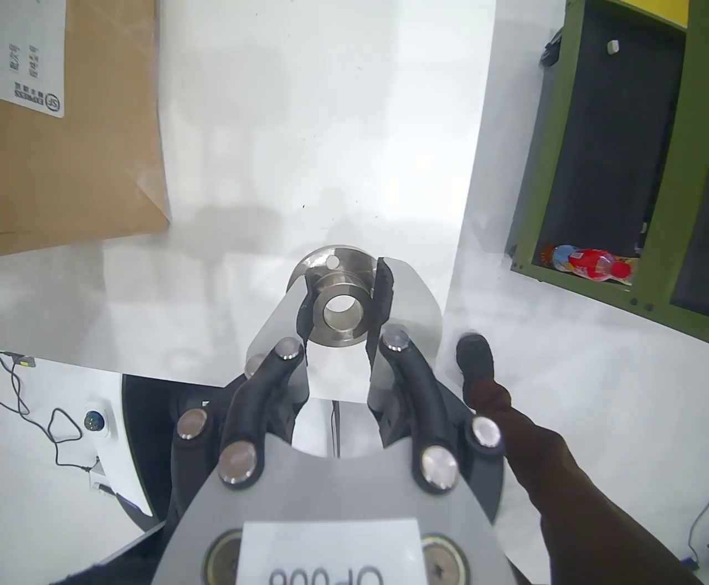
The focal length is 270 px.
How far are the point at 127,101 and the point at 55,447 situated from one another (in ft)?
5.29

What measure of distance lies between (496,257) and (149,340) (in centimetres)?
85.3

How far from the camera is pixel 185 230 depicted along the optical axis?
19.1cm

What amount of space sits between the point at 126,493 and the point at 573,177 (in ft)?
4.51

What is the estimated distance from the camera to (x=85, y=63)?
4.46 inches

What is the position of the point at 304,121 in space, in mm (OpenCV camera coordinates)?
(-23, -108, 168)

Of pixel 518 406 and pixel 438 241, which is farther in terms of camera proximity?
pixel 518 406

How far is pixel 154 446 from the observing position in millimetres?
629

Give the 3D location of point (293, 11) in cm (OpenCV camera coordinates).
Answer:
(-2.8, -17.1, 15.2)

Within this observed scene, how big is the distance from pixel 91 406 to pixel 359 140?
759 mm

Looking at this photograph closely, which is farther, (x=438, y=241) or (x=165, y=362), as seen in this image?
(x=165, y=362)

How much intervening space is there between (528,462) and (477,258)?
1.708 feet

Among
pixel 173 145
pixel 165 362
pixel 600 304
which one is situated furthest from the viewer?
pixel 600 304

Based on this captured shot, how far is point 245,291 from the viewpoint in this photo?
0.20 meters

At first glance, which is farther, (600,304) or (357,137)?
(600,304)

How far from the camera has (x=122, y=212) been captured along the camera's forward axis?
5.86 inches

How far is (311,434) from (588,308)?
94.7 cm

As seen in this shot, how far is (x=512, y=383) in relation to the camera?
885mm

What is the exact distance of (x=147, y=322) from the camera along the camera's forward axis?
8.32 inches

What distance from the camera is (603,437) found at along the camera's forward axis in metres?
0.94

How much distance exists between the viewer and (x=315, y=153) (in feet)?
0.57

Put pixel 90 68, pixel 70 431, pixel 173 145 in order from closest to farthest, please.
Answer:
1. pixel 90 68
2. pixel 173 145
3. pixel 70 431

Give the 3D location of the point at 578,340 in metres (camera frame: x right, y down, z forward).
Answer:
(0.806, 0.178, 0.840)
